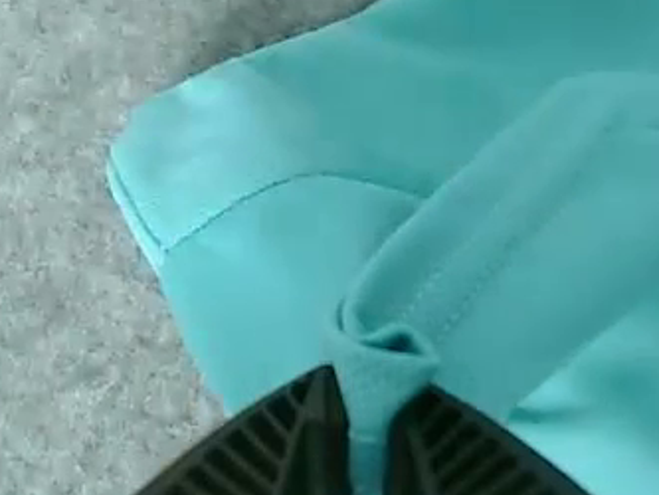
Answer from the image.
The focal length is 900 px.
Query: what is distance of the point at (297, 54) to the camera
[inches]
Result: 7.7 inches.
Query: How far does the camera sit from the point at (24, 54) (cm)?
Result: 23.4 centimetres.
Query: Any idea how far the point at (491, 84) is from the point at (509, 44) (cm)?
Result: 0.9 centimetres.
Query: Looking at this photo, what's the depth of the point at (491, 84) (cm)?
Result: 18.9 centimetres.
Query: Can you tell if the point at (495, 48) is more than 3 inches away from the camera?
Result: Yes.
